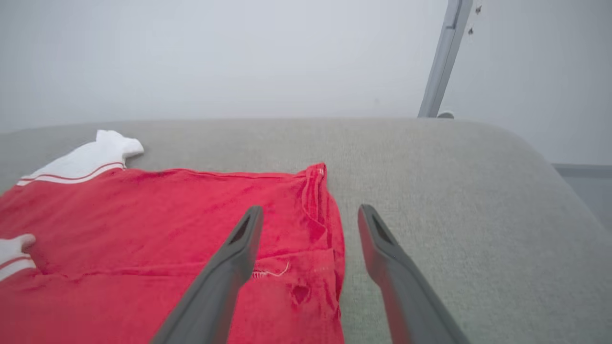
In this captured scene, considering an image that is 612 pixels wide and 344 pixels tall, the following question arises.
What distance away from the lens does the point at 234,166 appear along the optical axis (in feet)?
0.996

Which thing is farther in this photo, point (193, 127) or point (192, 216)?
point (193, 127)

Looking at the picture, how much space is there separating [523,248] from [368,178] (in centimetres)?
15.4

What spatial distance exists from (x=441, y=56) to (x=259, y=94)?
40.4cm

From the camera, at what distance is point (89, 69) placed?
53.4 cm

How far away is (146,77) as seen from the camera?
543mm

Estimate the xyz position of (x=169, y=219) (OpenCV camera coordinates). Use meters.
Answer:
(-0.143, 0.049, 0.247)

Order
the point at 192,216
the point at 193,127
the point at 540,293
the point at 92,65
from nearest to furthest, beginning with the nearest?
the point at 540,293 < the point at 192,216 < the point at 193,127 < the point at 92,65

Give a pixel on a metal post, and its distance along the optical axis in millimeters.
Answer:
(442,57), 479 millimeters

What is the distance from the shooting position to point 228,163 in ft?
1.019

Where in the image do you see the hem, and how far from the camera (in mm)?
(330,225), 224 mm

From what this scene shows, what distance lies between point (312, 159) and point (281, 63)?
0.305m

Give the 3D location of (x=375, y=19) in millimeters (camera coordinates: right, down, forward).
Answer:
(136, -291, 437)

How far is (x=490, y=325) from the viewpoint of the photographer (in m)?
0.166

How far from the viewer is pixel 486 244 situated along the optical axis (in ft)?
0.681

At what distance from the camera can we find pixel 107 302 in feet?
0.612

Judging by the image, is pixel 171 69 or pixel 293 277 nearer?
pixel 293 277

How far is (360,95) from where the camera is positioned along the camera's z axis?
543 mm

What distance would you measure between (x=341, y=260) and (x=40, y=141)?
0.618 meters
